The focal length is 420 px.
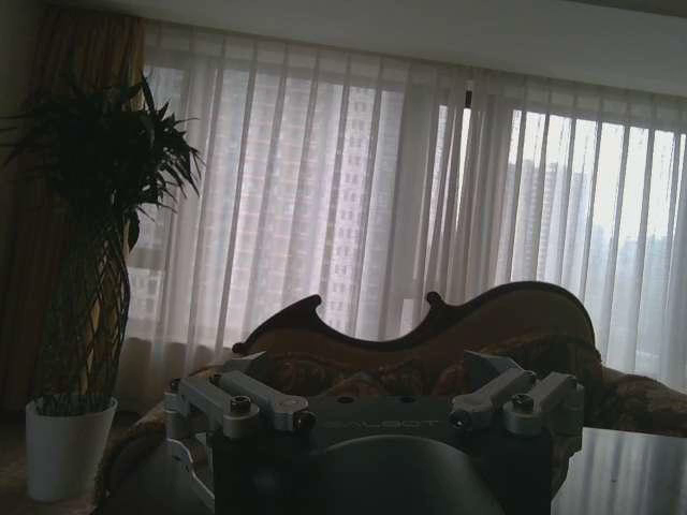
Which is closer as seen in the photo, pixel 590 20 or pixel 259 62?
pixel 590 20

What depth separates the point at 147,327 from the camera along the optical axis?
8.232 ft

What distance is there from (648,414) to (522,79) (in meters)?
2.065

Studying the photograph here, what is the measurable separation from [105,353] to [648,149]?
129.27 inches

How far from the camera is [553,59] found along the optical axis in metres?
2.230

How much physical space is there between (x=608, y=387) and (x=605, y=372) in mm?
131

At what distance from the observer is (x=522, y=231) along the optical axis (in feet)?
8.663

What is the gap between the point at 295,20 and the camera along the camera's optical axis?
84.84 inches

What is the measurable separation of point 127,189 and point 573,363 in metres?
1.962

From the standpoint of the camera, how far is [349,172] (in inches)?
100.39

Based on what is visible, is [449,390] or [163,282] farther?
[163,282]

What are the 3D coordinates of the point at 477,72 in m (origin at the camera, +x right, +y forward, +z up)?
(0.825, 2.631, 1.188)

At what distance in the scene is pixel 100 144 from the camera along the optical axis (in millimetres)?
1651

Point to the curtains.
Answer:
(407, 204)

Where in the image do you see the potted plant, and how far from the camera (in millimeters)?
(71, 440), 1636 millimeters

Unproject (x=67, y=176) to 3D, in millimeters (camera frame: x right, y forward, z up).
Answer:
(-1098, 1660, 339)

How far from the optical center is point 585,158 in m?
2.668

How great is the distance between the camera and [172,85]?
2509 millimetres
